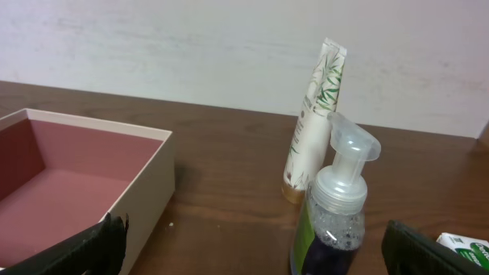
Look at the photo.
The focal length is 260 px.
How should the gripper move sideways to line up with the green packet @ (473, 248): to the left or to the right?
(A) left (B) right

B

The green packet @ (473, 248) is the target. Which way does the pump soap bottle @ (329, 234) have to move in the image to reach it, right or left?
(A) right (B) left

A

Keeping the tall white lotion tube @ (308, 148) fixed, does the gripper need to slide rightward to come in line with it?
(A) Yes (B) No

A

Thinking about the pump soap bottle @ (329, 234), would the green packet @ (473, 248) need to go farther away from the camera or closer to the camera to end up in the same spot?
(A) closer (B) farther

A

